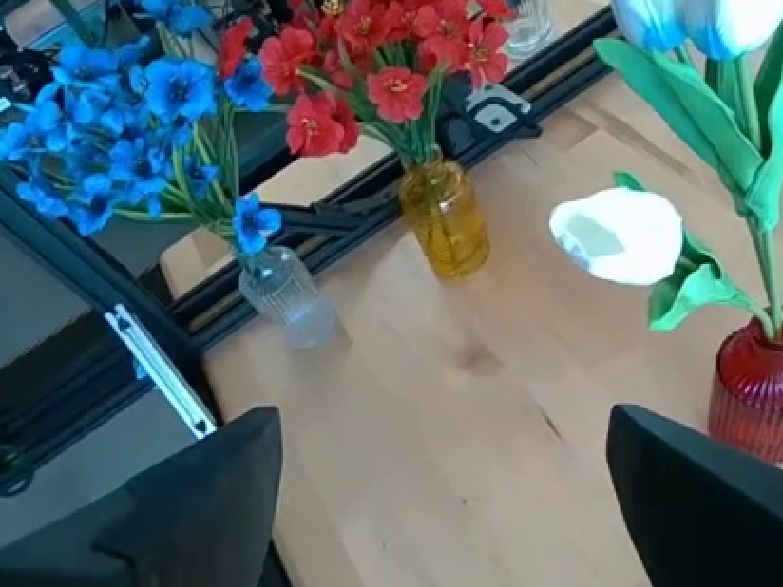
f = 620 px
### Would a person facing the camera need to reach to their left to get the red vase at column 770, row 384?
Yes.

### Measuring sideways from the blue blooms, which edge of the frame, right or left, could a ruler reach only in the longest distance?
Right.

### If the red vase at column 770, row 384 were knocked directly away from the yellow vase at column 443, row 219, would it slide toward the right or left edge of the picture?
Right.

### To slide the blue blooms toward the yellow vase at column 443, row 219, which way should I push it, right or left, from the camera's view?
Right.

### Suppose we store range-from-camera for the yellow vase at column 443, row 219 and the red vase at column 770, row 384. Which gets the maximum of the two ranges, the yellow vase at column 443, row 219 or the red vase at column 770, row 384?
The yellow vase.

